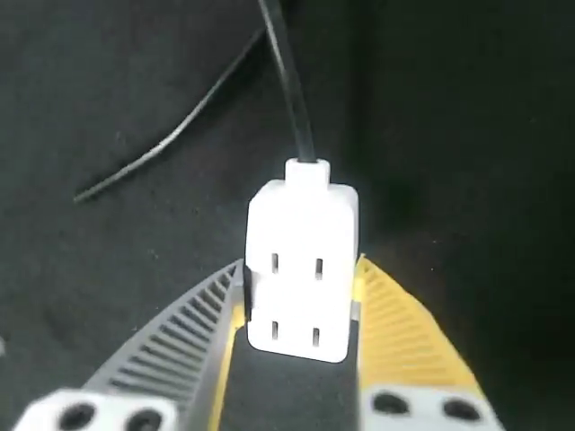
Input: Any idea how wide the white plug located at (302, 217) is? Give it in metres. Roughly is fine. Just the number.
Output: 0.03
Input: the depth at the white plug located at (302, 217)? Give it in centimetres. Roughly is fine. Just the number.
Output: 11
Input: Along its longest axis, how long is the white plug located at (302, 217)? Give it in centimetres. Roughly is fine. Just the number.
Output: 5
